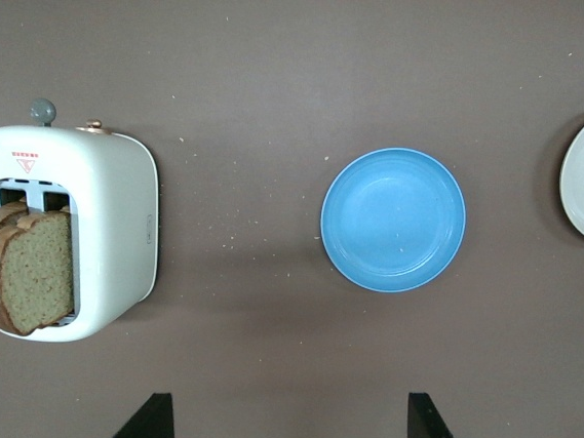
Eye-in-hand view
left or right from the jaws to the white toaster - left
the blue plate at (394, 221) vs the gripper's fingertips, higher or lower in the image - higher
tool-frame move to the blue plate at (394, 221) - right: 118 mm, then up: 68 mm, then forward: 403 mm
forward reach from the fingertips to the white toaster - 254 mm
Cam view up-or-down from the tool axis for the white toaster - up
